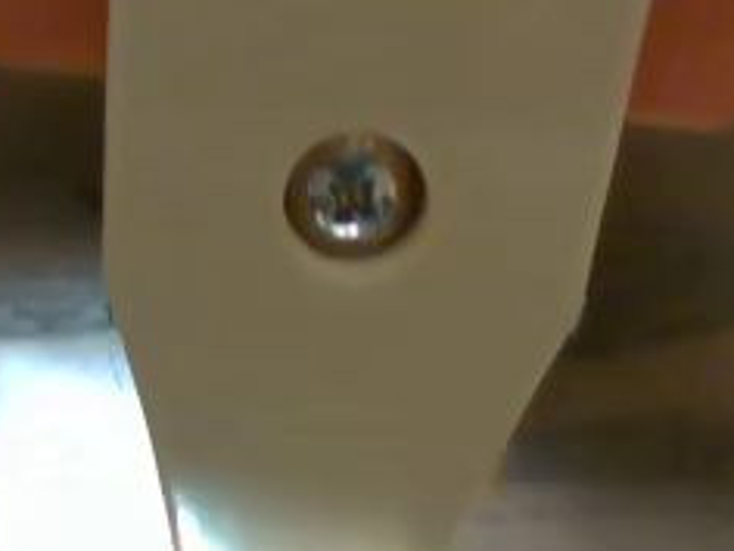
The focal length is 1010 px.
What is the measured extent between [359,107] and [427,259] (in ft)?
0.037

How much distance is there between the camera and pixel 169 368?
6.8 centimetres

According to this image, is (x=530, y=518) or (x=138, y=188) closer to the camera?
(x=138, y=188)

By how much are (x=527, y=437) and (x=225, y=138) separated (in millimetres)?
47

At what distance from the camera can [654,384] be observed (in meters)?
0.094

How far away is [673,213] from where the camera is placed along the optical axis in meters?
0.087

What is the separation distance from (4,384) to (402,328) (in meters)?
0.041

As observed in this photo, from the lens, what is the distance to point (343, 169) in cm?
6.2

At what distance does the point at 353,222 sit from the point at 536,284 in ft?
0.042

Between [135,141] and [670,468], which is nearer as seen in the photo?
[135,141]

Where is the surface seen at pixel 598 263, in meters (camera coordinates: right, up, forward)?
(0.020, 0.001, 0.088)

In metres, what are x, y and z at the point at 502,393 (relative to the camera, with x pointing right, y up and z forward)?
(0.009, -0.008, 0.071)

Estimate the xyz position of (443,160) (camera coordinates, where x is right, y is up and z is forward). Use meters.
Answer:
(0.005, 0.007, 0.062)

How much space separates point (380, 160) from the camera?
62 millimetres

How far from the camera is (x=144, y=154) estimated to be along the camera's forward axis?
60 mm

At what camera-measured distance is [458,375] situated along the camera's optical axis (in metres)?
0.070

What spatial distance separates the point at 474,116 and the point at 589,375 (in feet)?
0.128

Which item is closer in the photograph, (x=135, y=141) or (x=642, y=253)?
(x=135, y=141)

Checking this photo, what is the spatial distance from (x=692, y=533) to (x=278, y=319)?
0.180ft

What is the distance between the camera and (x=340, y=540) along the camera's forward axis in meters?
0.077

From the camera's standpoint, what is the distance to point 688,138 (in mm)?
85
